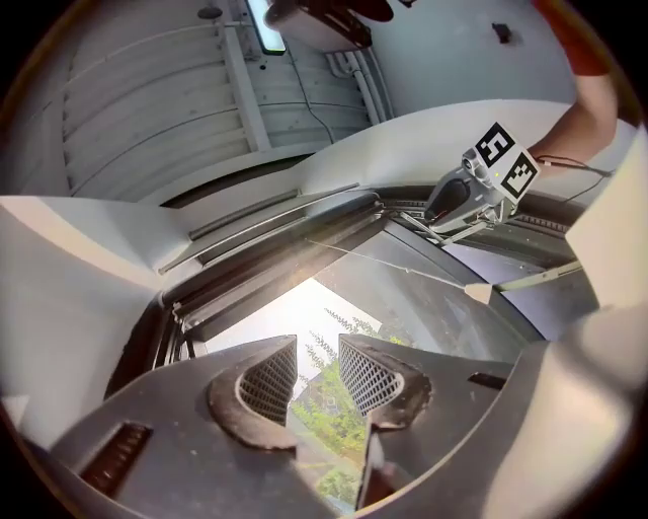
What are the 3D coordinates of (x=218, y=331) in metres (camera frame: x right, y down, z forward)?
(-0.228, 0.157, 0.279)

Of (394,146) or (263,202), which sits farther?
(263,202)

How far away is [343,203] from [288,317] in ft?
1.199

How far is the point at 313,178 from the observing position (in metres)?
0.820

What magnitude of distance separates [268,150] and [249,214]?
0.523 meters

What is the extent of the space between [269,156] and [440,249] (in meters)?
1.164

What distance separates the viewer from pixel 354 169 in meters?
0.577

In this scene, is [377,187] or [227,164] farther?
[227,164]

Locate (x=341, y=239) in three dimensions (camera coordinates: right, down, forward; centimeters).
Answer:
(5.4, -5.8, 42.3)

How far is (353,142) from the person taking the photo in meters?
0.503

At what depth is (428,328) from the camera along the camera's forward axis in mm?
301

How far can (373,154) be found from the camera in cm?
47.6

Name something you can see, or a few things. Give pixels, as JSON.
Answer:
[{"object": "window screen", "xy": [257, 224]}]

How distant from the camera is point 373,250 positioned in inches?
18.29

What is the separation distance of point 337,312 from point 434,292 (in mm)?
282

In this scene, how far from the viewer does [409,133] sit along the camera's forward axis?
0.340m

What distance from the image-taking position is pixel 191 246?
0.542 metres

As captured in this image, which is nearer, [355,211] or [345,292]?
[345,292]
